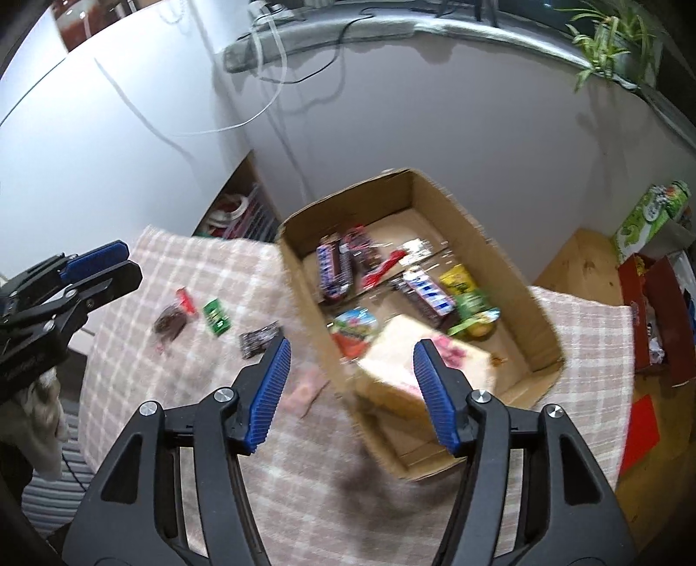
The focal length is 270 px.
> the depth at the round colourful packet at 354,324? I need it in mm. A rough figure will do.
238
> Is distance camera to the green packet at 476,304 smaller than 100mm? True or false?
false
> Estimate the distance that separates the spot at 316,282 and the dark brown snack at 169,324. I need it in mm. A rough figure will do.
191
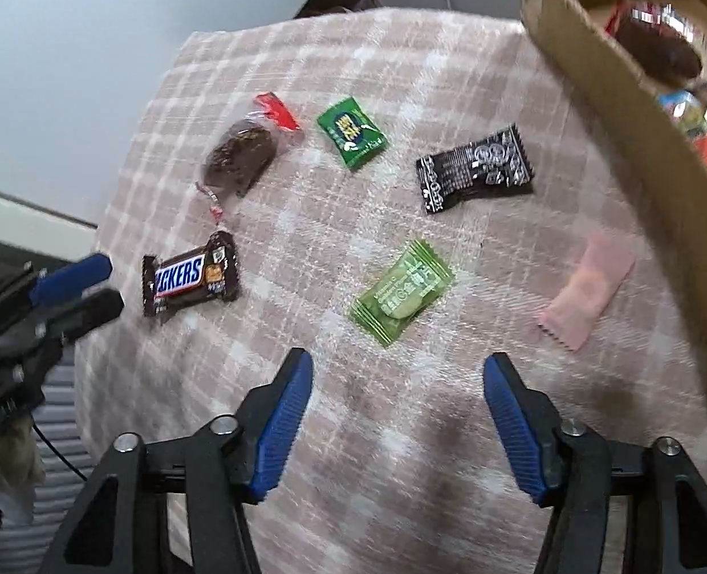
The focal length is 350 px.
> the depth at the cardboard box at 649,136? I need it in mm. A rough figure will do.
79
> Is distance camera to the light green candy at 402,294 smaller than 79mm? True or false?
false
> Estimate the distance that separates the light green candy at 402,294 and the spot at 492,455. I need it in mm. A rough figure will do.
80
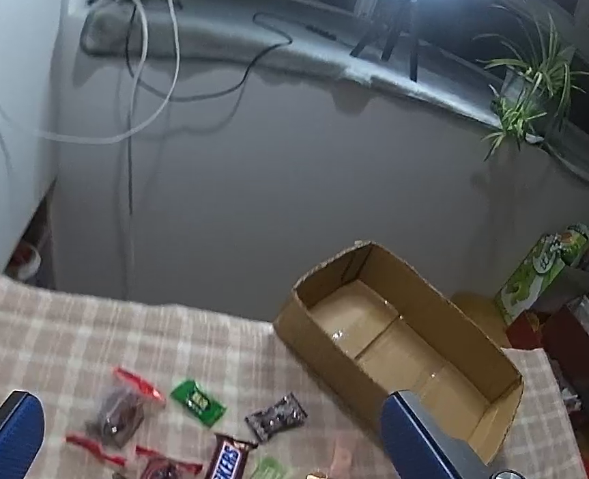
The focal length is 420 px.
> the depth at the spot at 114,234? I need it in mm. A rough figure will do.
804
> Is distance camera to the spot at 121,269 smaller than 1000mm? True or false?
true
> Estimate the distance that separates the spot at 221,96 and the spot at 121,269. I need it in mm. A rough figure will do.
453
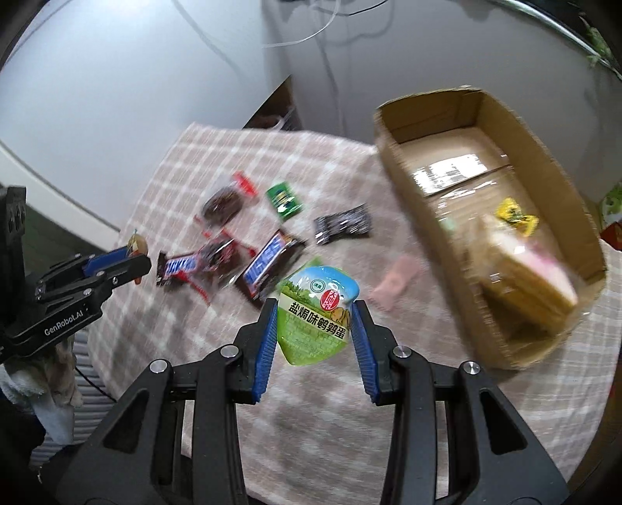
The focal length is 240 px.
> the depth at the pink candy at 395,282? I need it in mm. A rough figure will do.
192
> Is distance camera to the spot at 238,275 smaller than 120mm? True or false?
false
> Estimate the distance that separates the black sachet at 342,225 and the cardboard box at 393,128. I need it in mm. A rough figure will do.
122
